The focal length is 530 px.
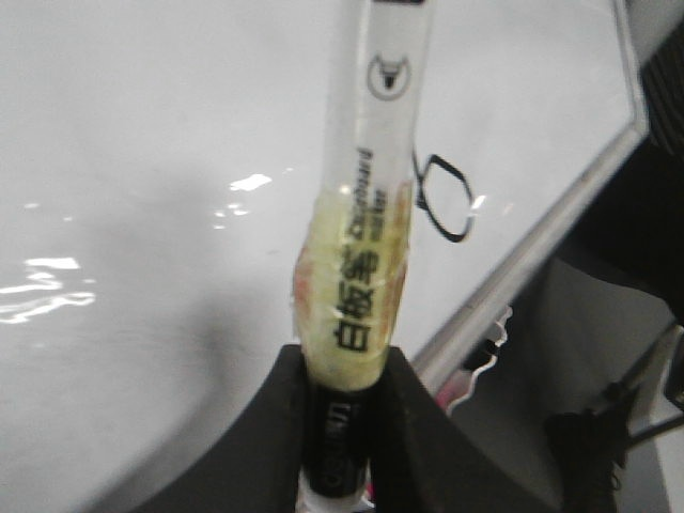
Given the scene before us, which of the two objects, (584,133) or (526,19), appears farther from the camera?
(584,133)

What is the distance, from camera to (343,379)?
103 mm

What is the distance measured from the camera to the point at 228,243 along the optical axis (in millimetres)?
159

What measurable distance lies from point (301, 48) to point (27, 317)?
0.12 m

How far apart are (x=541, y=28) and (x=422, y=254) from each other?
0.17 meters

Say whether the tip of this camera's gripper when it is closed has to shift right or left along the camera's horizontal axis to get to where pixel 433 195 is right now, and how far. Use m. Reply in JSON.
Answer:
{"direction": "right", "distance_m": 0.041}

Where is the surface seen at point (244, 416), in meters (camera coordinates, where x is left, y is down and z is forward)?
(0.016, 0.029, 0.083)

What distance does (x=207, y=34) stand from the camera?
15.4 centimetres

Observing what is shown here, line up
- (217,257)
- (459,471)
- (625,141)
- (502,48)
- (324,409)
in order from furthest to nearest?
1. (625,141)
2. (502,48)
3. (217,257)
4. (324,409)
5. (459,471)

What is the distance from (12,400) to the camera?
0.12 m

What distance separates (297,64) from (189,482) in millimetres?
143

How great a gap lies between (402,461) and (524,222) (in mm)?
240

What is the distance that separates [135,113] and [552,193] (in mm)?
255

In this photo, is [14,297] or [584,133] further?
[584,133]

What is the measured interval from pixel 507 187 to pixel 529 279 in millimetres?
50

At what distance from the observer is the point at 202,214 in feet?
0.50

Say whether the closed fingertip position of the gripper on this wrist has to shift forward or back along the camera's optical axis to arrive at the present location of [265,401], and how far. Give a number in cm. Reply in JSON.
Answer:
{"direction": "back", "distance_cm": 2.9}

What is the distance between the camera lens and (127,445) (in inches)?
5.48

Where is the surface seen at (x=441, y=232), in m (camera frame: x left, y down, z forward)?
(-0.045, -0.001, 0.238)

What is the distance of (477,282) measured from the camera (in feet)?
0.84

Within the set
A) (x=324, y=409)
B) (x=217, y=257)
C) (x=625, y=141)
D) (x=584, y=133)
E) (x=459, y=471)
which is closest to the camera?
(x=459, y=471)

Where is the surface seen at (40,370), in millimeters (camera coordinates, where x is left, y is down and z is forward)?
(71, 32, 124)

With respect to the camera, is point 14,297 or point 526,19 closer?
point 14,297

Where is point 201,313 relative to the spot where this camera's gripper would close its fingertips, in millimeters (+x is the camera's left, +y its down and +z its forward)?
(41, -10, 37)

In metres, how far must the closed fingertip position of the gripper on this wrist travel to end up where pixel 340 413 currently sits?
0.01

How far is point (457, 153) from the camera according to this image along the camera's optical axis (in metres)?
0.25

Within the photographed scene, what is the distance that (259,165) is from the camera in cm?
16.7
